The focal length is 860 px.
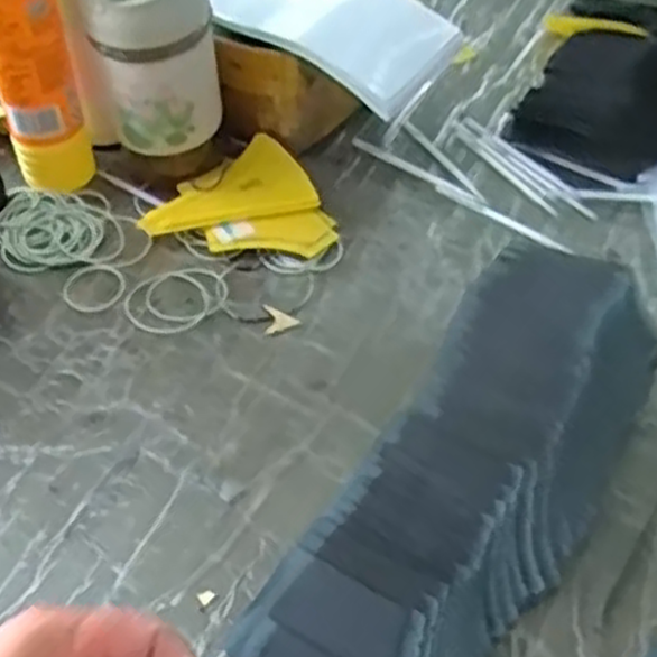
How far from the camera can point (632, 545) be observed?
446mm

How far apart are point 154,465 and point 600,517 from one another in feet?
0.801

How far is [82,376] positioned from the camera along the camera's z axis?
52.4 cm

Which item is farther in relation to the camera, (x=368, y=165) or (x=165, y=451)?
(x=368, y=165)

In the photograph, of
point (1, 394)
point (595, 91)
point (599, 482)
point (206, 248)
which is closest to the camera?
point (599, 482)

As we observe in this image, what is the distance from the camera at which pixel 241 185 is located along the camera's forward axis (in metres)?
0.618

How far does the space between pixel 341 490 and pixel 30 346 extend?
8.76 inches

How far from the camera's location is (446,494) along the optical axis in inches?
17.48

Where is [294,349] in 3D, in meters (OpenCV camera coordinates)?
(-0.022, 0.013, 0.539)

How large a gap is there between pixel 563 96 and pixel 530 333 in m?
0.258

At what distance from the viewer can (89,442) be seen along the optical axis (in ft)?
1.612

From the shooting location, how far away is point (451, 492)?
444mm

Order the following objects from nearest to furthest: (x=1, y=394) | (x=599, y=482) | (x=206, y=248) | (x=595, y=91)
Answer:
(x=599, y=482)
(x=1, y=394)
(x=206, y=248)
(x=595, y=91)

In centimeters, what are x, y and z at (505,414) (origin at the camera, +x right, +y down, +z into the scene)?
(9.3, 4.6, 45.8)

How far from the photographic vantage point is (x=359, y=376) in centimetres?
52.3

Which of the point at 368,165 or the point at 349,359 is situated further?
the point at 368,165

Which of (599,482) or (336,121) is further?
(336,121)

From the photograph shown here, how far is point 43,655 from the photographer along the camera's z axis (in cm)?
26.7

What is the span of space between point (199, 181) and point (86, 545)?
285 millimetres

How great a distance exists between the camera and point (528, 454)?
448 mm

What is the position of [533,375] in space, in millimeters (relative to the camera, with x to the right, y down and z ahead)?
(109, 25, 466)

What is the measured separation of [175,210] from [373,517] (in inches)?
10.83

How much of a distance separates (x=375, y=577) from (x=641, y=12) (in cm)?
49.6
